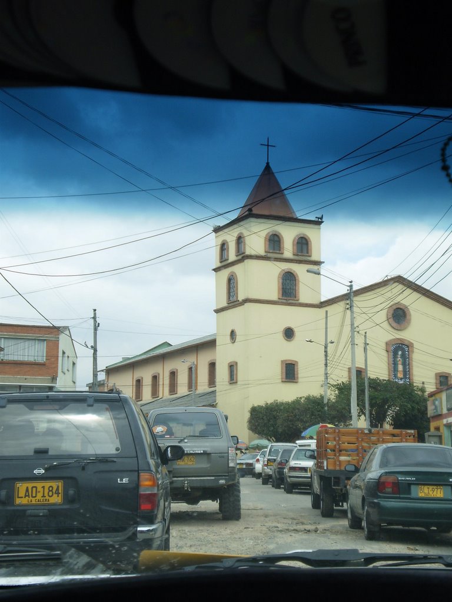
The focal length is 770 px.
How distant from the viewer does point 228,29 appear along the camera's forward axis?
4.66 metres

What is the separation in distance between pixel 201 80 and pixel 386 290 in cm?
1520

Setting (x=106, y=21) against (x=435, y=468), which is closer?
(x=106, y=21)

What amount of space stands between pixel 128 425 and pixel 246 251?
11.7 m

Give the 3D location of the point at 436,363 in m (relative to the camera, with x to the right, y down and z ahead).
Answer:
(12.87, 3.80, 46.94)

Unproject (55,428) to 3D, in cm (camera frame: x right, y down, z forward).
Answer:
(-127, 95, 571)

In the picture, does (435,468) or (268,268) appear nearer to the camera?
(435,468)

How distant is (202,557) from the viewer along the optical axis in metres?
3.64

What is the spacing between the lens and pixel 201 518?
525 inches

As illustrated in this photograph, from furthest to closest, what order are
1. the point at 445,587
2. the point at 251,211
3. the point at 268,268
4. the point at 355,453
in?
the point at 268,268 > the point at 355,453 > the point at 251,211 > the point at 445,587

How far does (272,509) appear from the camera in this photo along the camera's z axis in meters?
15.6

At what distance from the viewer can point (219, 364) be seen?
182 feet

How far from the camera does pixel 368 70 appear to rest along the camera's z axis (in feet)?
16.5

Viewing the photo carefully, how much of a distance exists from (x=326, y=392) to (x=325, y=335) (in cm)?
485

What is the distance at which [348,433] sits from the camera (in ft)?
53.9

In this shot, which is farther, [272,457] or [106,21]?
[272,457]

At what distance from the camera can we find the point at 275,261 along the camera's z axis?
23.4 meters

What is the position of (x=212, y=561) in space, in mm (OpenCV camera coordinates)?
(-65, 1220, 3586)

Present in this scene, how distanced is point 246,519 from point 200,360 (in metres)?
39.7

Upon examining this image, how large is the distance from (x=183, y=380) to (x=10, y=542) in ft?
142

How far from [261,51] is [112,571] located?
3245 millimetres

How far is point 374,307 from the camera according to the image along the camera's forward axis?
96.7 feet

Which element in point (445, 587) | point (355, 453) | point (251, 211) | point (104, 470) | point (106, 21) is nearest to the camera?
point (445, 587)
